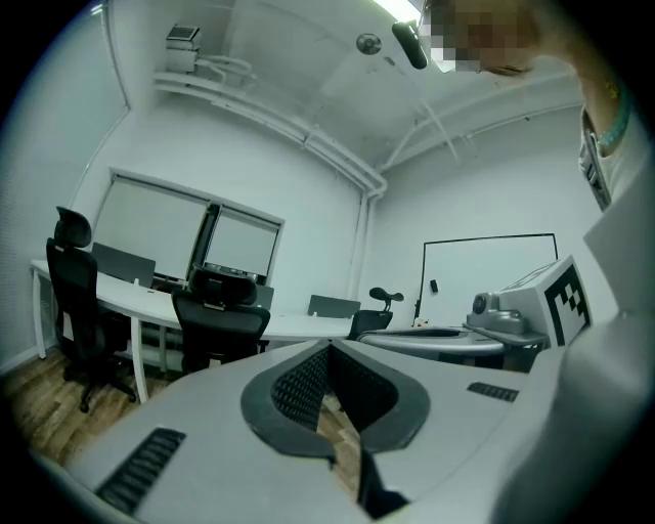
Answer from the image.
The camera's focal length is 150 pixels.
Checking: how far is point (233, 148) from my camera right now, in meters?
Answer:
1.317 meters
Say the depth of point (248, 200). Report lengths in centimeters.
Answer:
142.2 centimeters
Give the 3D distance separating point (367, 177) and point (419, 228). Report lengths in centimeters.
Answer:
102.7 centimeters
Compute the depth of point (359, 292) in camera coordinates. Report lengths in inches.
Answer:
84.5 inches
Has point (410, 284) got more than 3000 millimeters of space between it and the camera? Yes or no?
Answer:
No
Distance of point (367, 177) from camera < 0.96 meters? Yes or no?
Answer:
No
